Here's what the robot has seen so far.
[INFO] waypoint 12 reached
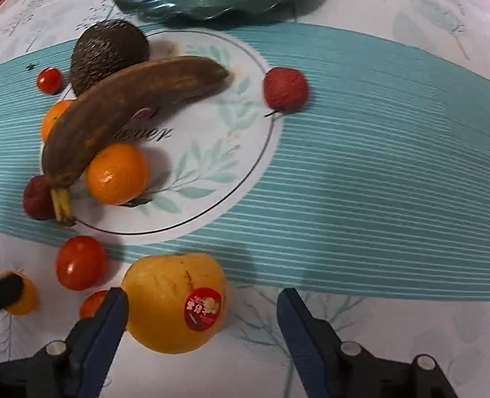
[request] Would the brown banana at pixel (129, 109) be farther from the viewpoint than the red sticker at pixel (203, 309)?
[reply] yes
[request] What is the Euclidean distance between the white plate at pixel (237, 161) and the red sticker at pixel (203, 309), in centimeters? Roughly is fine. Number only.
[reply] 10
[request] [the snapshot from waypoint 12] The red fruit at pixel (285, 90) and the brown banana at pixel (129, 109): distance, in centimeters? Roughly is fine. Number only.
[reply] 10
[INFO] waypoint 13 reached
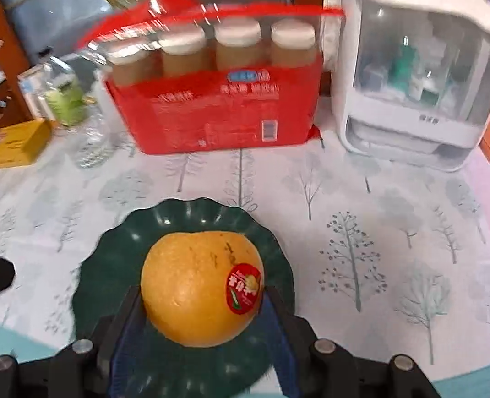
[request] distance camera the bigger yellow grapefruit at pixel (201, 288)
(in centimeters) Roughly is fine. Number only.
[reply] 10
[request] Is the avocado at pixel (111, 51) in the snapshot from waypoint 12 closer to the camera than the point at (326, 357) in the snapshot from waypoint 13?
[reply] no
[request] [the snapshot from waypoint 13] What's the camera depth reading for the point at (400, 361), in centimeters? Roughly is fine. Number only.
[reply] 7
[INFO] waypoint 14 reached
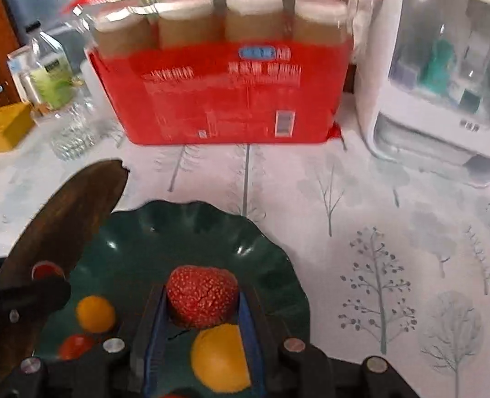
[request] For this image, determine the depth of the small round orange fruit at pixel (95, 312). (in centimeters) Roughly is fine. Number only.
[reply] 19
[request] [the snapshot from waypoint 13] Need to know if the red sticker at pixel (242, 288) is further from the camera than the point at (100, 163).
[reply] no
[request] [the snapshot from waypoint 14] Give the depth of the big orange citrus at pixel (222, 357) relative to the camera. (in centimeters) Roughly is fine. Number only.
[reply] 16
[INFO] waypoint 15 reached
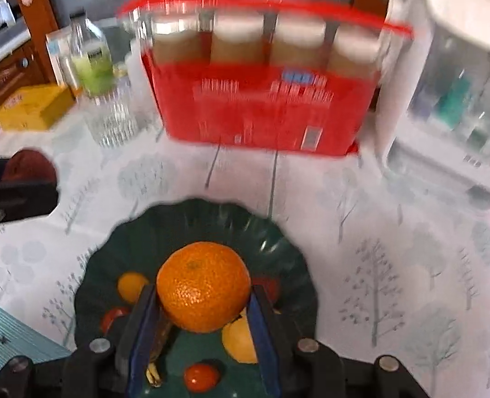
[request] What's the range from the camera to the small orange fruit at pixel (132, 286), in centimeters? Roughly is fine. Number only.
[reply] 24
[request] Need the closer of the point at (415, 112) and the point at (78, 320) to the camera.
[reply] point at (78, 320)
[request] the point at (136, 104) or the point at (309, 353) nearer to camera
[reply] point at (309, 353)
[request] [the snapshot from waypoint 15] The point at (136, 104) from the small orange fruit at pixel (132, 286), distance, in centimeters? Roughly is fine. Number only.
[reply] 30
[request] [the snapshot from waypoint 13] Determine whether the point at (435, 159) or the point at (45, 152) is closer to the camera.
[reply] point at (435, 159)
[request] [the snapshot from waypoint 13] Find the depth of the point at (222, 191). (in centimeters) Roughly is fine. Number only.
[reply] 38
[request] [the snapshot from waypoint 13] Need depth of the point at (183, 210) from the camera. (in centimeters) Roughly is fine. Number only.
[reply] 33
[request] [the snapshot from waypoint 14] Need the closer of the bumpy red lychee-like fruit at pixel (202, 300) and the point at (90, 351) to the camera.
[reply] point at (90, 351)
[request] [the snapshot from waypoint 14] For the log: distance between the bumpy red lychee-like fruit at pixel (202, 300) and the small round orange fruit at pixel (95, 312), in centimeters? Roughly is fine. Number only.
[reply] 14
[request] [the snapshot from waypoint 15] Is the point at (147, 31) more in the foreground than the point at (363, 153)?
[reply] yes
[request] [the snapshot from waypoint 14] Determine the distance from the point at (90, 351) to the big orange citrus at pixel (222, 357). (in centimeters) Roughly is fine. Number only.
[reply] 11
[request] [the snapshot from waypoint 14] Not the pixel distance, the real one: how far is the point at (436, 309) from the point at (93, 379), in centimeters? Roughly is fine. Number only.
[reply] 29
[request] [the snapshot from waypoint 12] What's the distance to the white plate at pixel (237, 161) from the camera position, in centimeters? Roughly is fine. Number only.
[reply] 18
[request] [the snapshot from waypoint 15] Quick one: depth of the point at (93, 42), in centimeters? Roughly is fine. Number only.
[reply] 40
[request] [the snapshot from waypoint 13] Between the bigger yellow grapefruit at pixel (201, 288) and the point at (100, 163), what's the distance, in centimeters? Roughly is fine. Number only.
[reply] 42
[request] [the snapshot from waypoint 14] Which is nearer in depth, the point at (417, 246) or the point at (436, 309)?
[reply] point at (436, 309)
